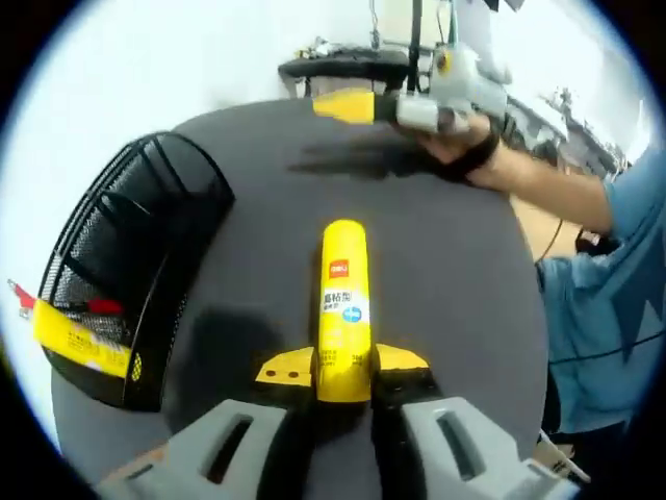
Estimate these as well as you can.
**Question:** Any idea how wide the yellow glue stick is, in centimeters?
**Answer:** 2.8

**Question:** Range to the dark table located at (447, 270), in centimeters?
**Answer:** 15.5

